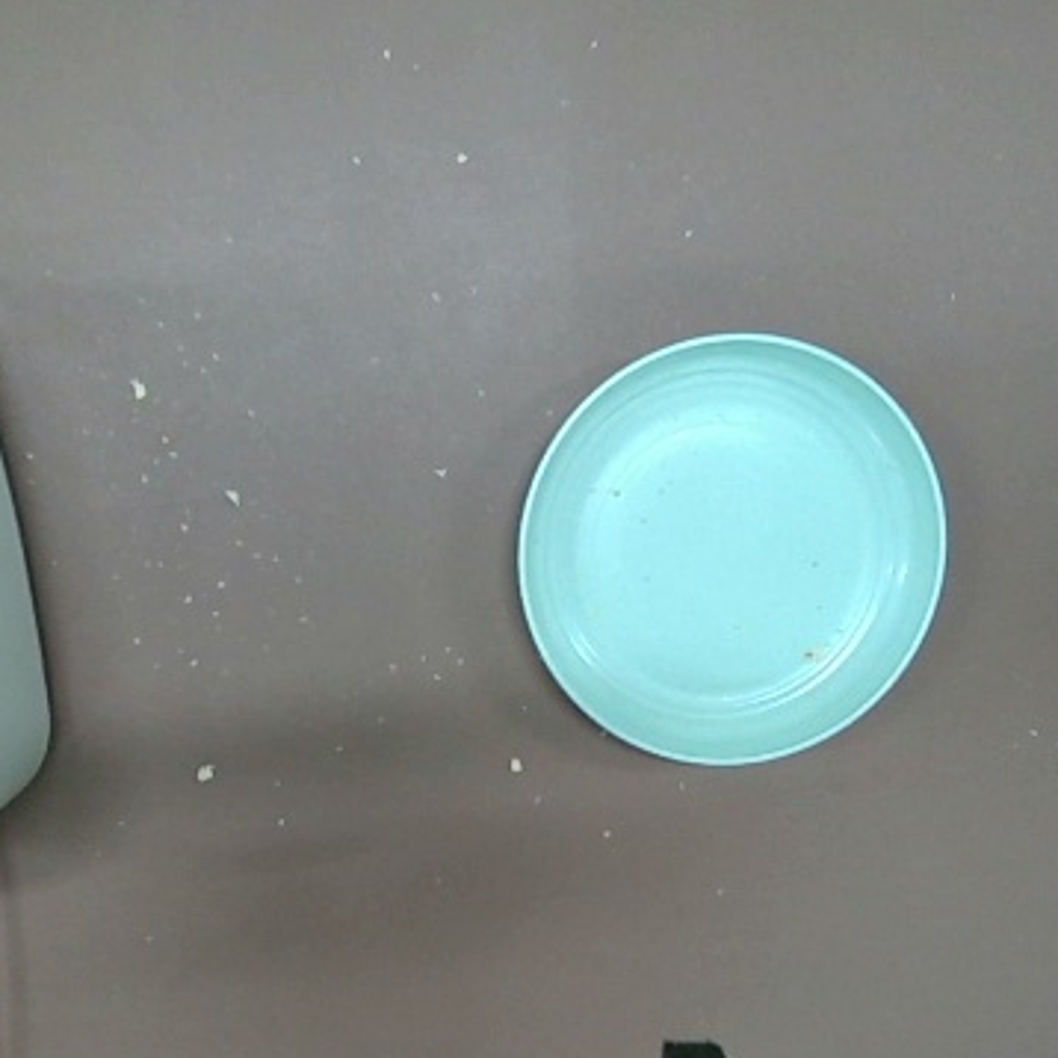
- Test: the pale green plate width greater than 30cm? Answer yes or no.
= No.
- In this picture, how far from the camera is the pale green plate? Give it in cm. Digits only.
= 54.4
